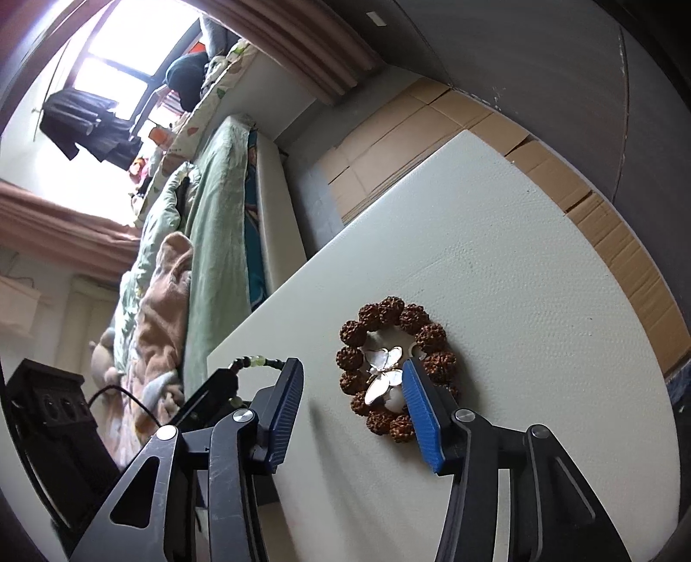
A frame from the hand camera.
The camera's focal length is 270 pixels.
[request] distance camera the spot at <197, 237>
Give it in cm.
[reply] Estimated at 57.0 centimetres.
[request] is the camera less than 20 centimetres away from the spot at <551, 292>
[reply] yes
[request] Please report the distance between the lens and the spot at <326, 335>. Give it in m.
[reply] Roughly 0.221 metres.
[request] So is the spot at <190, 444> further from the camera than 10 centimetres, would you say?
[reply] no
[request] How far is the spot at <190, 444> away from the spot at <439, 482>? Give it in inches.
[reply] About 5.5 inches.
